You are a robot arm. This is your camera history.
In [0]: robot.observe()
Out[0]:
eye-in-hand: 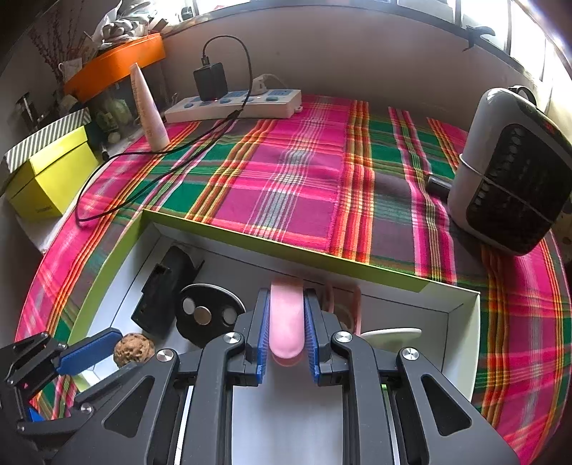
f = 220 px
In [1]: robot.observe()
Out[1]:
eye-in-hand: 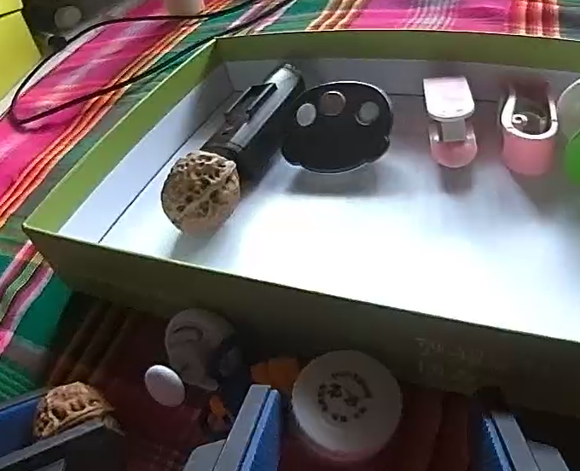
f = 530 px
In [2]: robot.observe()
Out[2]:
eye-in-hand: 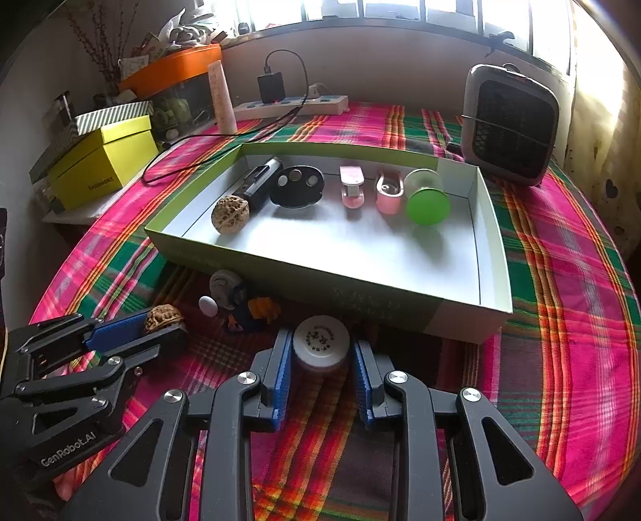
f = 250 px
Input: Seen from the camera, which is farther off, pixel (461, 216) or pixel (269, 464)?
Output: pixel (461, 216)
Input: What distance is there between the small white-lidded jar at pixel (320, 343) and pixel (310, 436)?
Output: 0.047 metres
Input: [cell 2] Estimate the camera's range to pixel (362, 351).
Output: 0.094 metres
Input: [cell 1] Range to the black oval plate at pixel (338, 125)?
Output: 0.204 metres
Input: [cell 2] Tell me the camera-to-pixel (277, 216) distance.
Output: 0.197 metres
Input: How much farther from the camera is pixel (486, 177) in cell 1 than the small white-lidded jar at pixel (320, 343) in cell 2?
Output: 0.078 metres
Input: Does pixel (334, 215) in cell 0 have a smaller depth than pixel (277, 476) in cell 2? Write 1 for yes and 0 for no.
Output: 0
